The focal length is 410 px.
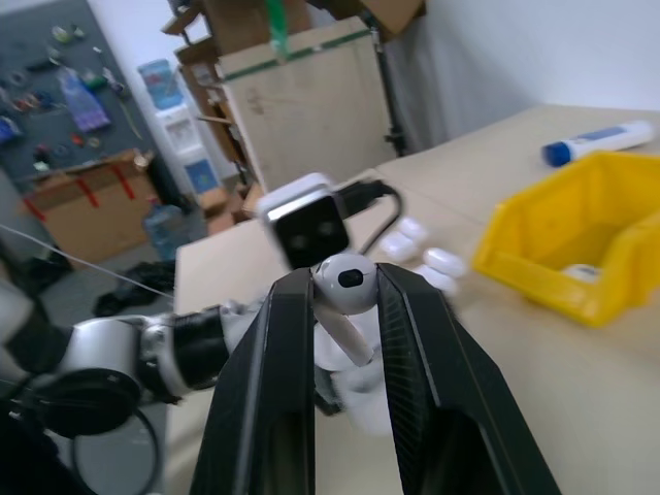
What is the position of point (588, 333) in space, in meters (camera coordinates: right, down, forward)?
(0.204, 0.066, 0.308)

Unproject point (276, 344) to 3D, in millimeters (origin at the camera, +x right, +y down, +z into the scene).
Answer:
(-8, 16, 66)

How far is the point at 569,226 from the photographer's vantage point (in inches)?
15.46

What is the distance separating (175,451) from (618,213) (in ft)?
1.545

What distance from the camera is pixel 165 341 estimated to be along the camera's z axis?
29.2cm

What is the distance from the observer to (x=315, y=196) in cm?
22.1

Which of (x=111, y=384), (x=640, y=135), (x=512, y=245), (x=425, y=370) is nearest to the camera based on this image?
(x=425, y=370)

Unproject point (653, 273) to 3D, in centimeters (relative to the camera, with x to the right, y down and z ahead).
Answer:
(22.9, 1.8, 27.8)

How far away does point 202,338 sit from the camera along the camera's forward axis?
29.3cm

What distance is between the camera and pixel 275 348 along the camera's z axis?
66 millimetres

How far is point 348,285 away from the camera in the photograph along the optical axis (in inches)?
3.89

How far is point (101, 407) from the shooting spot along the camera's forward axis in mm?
265

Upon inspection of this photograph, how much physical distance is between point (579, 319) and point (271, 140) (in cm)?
98.5

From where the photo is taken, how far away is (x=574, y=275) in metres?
0.315

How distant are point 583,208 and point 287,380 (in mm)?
430

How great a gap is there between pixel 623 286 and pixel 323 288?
0.281 metres

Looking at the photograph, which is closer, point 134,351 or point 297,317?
point 297,317

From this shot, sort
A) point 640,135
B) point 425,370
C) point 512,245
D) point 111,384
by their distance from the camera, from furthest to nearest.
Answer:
point 640,135 → point 512,245 → point 111,384 → point 425,370

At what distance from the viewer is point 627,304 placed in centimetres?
28.7

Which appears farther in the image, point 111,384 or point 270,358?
point 111,384

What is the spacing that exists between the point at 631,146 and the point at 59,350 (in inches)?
26.70

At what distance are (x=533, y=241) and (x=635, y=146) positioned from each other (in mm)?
298

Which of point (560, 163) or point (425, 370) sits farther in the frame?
point (560, 163)
